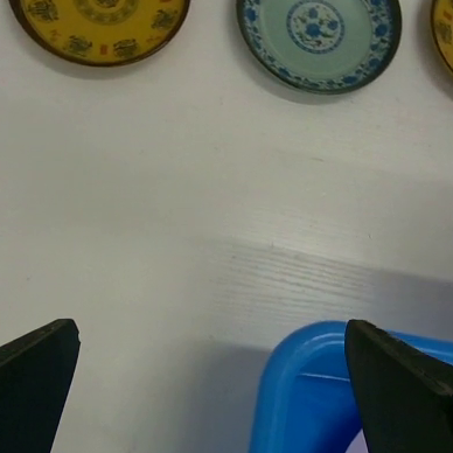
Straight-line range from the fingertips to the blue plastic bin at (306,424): 24.8 centimetres.
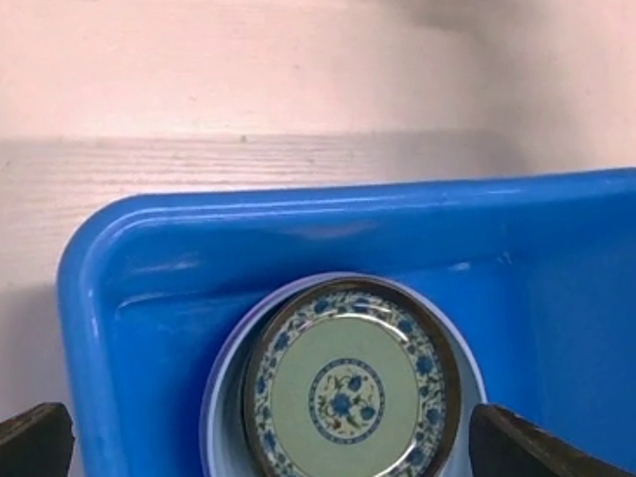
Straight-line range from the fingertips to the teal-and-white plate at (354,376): 28.5 centimetres.
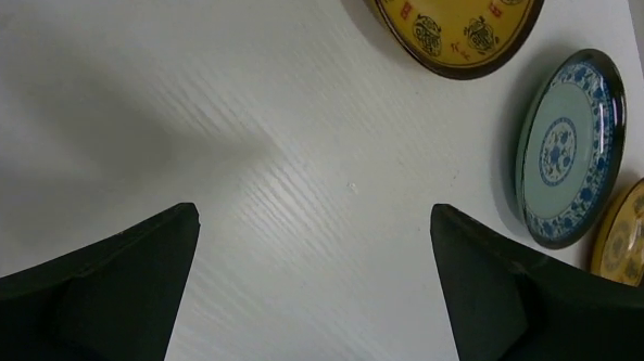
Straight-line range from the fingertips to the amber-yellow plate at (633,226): 43.2 centimetres.
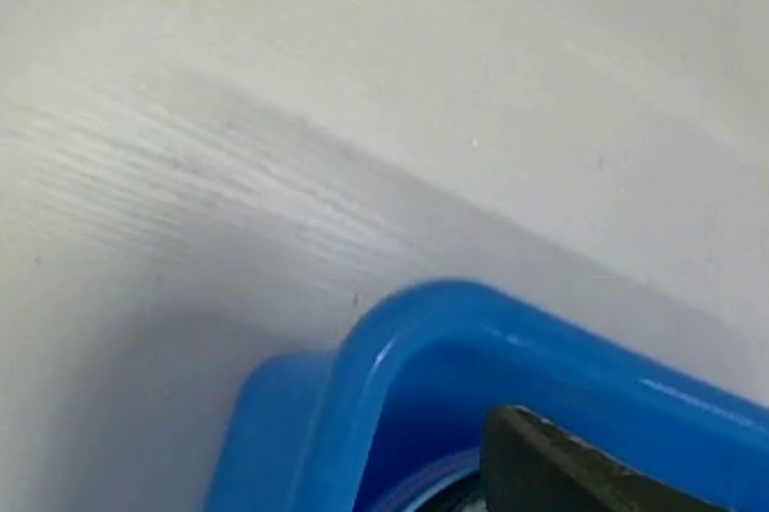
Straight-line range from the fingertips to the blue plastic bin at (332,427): 10.2 centimetres.
